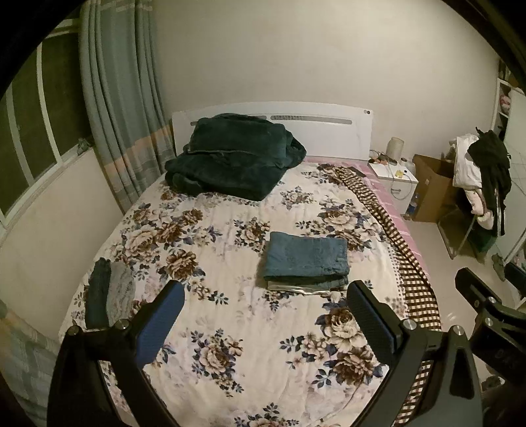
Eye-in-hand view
(1) Thinking about the grey-blue garment located at <296, 260>, would the dark green garment located at <234, 154> need to go farther away from the camera or closer to the camera to end up in the same spot?
Solution: closer
(2) If the robot picked up the dark green garment located at <234, 154> and carried it over to the grey-blue garment located at <296, 260>, would it move up or down in the image?
Solution: down
